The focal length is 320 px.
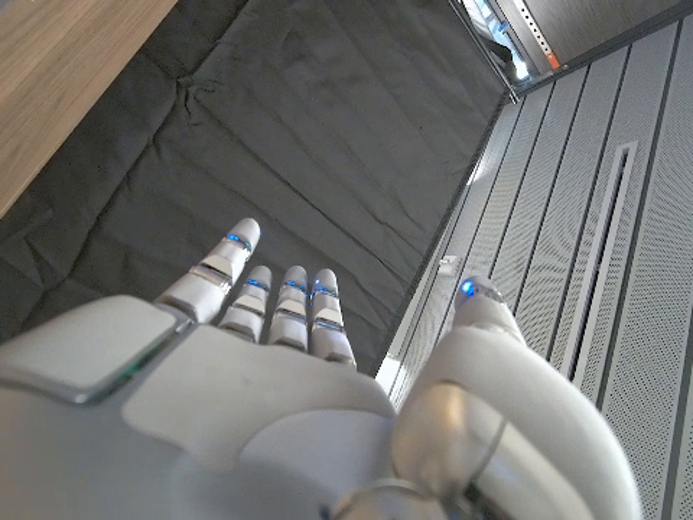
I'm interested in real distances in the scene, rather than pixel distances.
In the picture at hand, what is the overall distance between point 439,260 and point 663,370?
1.246 meters

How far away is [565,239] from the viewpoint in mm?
1542

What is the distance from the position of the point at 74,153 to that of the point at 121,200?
0.093 metres

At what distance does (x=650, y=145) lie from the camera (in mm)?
1436

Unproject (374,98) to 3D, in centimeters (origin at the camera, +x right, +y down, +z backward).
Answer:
(8.0, -41.8, -91.0)

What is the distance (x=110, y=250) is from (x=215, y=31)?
464 mm

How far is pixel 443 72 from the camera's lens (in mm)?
1024

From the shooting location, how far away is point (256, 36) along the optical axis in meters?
0.734

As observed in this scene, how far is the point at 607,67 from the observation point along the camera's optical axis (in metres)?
1.869

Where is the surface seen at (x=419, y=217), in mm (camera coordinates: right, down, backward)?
(231, -124, -1013)

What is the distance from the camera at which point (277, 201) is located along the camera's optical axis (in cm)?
77.5

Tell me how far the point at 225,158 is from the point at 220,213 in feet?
0.364

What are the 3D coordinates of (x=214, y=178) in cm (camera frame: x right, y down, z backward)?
(-28.3, -16.1, -69.2)

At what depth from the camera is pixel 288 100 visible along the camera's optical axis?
783mm

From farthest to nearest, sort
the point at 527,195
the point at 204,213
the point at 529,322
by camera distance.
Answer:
the point at 527,195, the point at 529,322, the point at 204,213

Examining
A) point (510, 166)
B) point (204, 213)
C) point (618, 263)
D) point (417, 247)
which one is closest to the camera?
point (204, 213)

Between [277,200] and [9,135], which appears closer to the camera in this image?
[9,135]

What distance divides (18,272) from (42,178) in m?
0.147

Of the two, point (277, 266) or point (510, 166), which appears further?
point (510, 166)

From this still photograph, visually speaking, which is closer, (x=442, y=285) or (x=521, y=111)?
(x=442, y=285)

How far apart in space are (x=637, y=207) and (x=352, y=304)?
1.330 meters

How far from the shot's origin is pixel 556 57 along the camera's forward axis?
2070 millimetres

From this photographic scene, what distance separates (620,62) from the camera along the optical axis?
5.922 feet
